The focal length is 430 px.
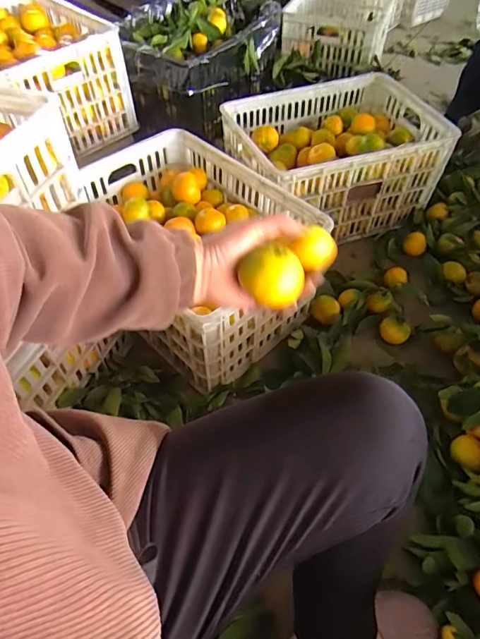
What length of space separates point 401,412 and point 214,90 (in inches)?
44.33

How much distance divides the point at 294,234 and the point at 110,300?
0.603ft

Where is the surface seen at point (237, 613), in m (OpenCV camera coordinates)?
(-0.003, 0.392, 0.566)

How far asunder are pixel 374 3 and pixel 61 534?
73.83 inches

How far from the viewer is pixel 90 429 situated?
0.38m

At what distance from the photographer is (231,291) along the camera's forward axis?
423 mm

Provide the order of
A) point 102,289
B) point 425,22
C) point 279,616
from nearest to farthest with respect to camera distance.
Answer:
point 102,289
point 279,616
point 425,22

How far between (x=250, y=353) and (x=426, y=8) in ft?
5.54

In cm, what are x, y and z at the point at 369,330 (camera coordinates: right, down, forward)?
(28.3, 2.4, 93.0)

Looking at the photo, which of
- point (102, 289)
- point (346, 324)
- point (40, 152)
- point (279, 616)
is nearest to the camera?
point (102, 289)

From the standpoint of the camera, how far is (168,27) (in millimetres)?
1273

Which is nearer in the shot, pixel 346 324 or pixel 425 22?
pixel 346 324

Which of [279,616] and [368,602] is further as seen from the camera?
[279,616]

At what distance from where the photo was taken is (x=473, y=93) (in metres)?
1.09

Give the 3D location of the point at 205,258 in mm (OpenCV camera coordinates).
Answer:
(-32, -58, 402)

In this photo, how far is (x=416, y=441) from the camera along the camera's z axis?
14.48 inches

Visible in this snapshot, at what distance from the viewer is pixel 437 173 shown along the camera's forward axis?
3.251 feet

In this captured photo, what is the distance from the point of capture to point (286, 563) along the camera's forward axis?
387mm

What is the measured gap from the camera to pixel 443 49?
1.62 meters

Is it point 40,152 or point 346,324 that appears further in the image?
point 346,324

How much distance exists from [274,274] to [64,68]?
3.005 feet

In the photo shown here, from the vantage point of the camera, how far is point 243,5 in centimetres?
136.8

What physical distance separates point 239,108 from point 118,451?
3.040 feet
